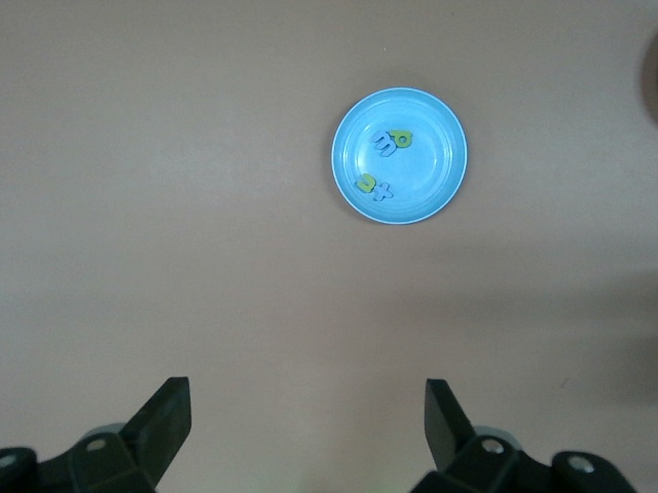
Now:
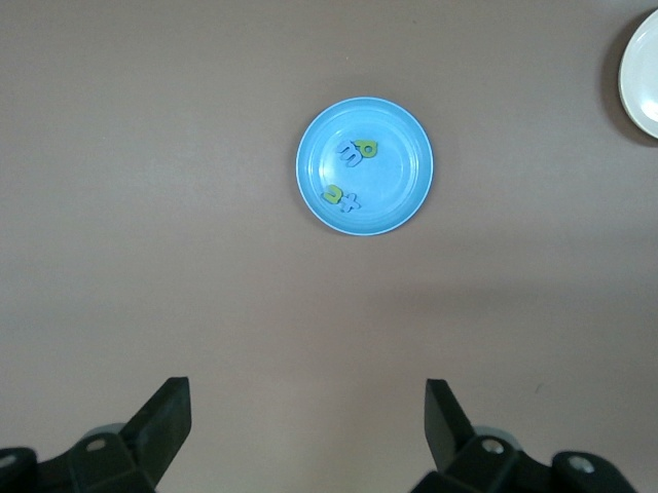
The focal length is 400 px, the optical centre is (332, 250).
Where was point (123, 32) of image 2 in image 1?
[169, 21]
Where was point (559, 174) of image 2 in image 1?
[594, 168]
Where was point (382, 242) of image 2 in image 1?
[413, 232]
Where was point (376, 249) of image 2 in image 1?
[407, 238]
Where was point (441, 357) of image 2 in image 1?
[467, 348]
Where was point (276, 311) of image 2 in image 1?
[306, 296]
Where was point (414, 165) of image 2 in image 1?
[448, 157]
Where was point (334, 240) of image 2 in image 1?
[366, 229]
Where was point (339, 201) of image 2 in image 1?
[372, 190]
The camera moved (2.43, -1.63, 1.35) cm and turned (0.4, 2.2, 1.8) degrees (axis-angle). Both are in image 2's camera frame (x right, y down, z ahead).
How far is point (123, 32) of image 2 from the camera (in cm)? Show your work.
Match in image 1: (169, 21)
Lens distortion: small
With the camera's turn undone = (169, 21) rotated by (-0.4, -2.2, -1.8) degrees = (144, 26)
Parallax in x = 144 - 123 = 21 px
Pixels from centre = 144 - 332 = -188 px
Depth = (focal length × move right - pixels from centre × move ahead) / parallax = (400 × 2.43 - (-188) × 1.35) / 21 = (972 - (-253.8)) / 21 = 1225.8 / 21 = 58.4 cm
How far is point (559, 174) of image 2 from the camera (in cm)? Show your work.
Match in image 1: (594, 168)
Lens distortion: small
With the camera's turn undone = (594, 168) rotated by (-0.4, -2.2, -1.8) degrees = (570, 165)
Parallax in x = 570 - 559 = 11 px
Pixels from centre = 570 - 332 = 238 px
Depth = (focal length × move right - pixels from centre × move ahead) / parallax = (400 × 2.43 - 238 × 1.35) / 11 = (972 - 321.3) / 11 = 650.7 / 11 = 59.2 cm
